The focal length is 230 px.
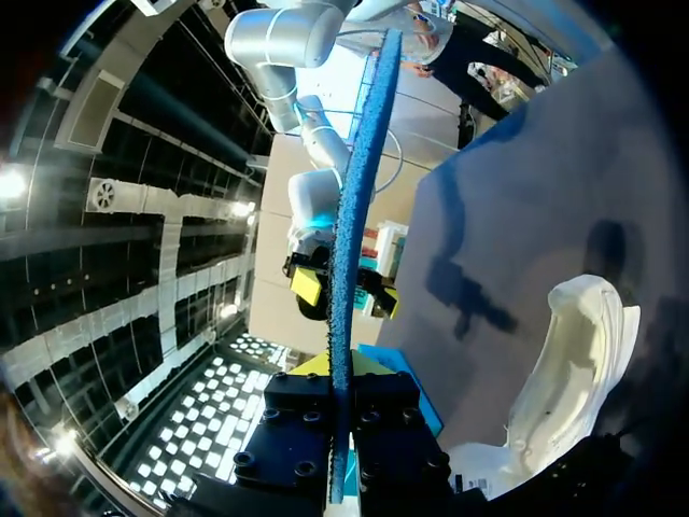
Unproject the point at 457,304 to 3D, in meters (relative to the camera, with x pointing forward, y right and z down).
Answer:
(0.440, 0.245, 0.086)

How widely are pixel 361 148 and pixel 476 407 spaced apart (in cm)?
39.4

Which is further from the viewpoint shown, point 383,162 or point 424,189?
point 383,162

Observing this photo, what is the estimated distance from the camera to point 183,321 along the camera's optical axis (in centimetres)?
589.5

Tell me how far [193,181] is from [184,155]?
842 mm

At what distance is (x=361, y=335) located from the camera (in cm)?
248.5

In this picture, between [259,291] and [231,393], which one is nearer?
[259,291]

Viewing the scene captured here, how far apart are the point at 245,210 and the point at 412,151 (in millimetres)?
7212

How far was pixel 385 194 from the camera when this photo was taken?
6.674ft

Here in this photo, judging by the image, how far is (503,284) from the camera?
30.5cm

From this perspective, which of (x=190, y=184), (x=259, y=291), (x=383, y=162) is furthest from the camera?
(x=190, y=184)

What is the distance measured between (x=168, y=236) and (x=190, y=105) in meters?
3.457

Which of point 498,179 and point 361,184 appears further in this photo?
point 498,179

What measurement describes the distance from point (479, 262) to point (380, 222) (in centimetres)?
176.3

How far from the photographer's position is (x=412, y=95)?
1.843 meters

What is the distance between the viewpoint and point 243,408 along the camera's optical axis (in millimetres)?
5833

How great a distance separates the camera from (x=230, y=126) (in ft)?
17.943

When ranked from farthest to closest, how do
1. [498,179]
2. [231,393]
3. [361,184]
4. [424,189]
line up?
[231,393]
[424,189]
[498,179]
[361,184]

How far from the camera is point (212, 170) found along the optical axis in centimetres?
567.1

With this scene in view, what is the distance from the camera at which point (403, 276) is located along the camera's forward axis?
2.877 feet

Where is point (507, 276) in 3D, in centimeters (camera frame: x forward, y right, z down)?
(29.8, 26.7, 2.0)

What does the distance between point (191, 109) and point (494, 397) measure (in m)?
6.630

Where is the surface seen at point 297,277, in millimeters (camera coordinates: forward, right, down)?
(226, -45, 13)
